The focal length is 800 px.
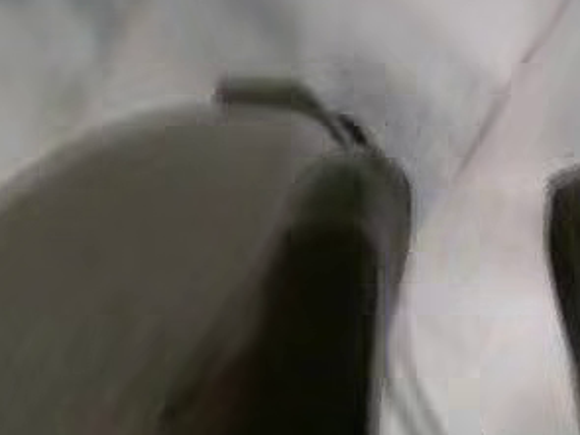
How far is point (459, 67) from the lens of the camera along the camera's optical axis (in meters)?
0.617

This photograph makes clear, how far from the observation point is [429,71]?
62.0 centimetres

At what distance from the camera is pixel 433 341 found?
0.643m

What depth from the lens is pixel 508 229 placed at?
626mm

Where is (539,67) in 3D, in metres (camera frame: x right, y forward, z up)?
(0.198, 0.608, 0.119)

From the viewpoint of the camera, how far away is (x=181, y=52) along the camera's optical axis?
0.647 meters

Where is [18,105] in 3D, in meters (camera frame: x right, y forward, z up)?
(-0.215, 0.673, 0.091)

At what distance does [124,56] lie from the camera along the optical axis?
654 mm

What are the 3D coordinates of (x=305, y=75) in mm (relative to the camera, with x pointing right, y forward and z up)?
(12, 634, 113)

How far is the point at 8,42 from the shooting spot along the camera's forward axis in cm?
66.7

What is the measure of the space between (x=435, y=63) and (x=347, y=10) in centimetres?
8.2

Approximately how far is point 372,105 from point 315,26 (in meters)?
0.077

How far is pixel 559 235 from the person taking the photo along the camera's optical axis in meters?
0.091

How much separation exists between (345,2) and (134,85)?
0.181 meters

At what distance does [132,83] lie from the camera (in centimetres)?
65.6
